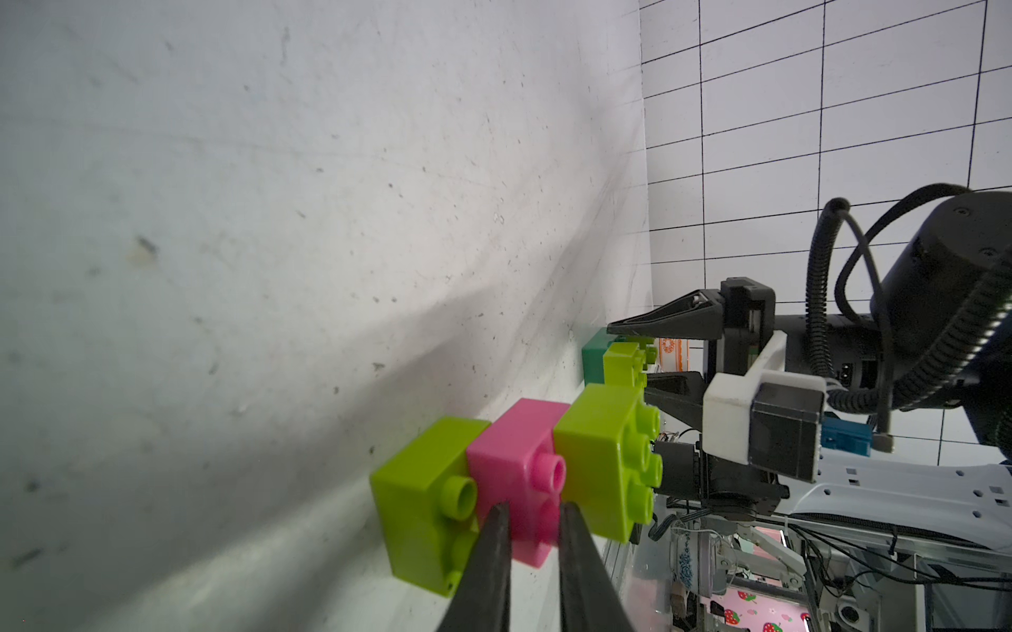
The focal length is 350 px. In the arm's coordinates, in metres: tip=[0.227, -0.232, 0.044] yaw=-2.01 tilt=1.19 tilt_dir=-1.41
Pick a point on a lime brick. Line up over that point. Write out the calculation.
Lime brick: pixel (426, 493)
Where the gripper would land: (517, 517)
Offset right in the image ≈ -0.020 m
Offset up in the image ≈ 0.010 m
Image right, in the arm's axes = (cos(yaw), sin(yaw)) = (cos(-2.01), sin(-2.01)) = (-0.425, -0.905)
Image up, in the arm's axes = (-sin(yaw), cos(yaw)) = (0.905, -0.425)
Move = offset right × image right + offset up × image up = -0.020 × (-0.425, -0.905) + 0.010 × (0.905, -0.425) = (0.018, 0.014) m
New position = tip + move = (0.227, -0.232) + (0.018, 0.014) = (0.245, -0.218) m
Distance to move = √(0.018² + 0.014²) = 0.023 m
Lined up already (within 0.02 m)? 0.023 ≥ 0.02, so no
